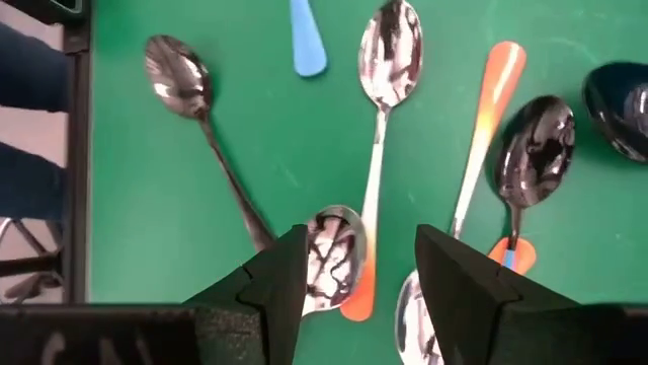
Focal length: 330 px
What three-part shift, in the hand's frame, reaches the handle at (x=309, y=54)?
1. 0.9 in left / 2.3 in down / 4.8 in forward
2. 0.9 in right / 2.3 in up / 4.8 in forward
3. 0.9 in right / 2.3 in down / 4.8 in forward
4. 0.9 in left / 2.3 in up / 4.8 in forward
=> 4. 0.9 in left / 2.3 in up / 4.8 in forward
pointing line of jaws within 2 in of the dark metal spoon at (x=178, y=74)
1. No
2. Yes
=> 1. No
Could you estimate how far the dark metal spoon at (x=178, y=74) is from the camera?
1. 3.7 in
2. 8.0 in
=> 2. 8.0 in
